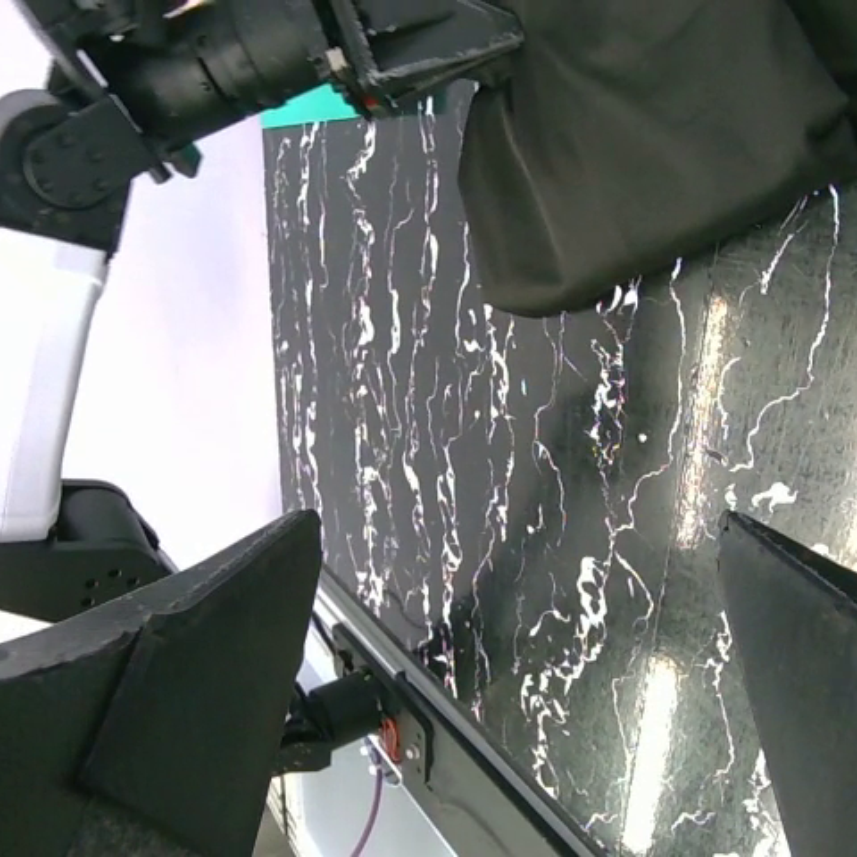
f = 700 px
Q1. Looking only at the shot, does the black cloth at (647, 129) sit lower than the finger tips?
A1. No.

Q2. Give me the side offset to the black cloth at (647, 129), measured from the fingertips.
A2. 56 millimeters right.

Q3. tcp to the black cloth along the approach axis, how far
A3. The black cloth is 208 millimeters ahead.

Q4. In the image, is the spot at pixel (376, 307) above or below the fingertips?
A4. In the image, the spot at pixel (376, 307) is above the fingertips.

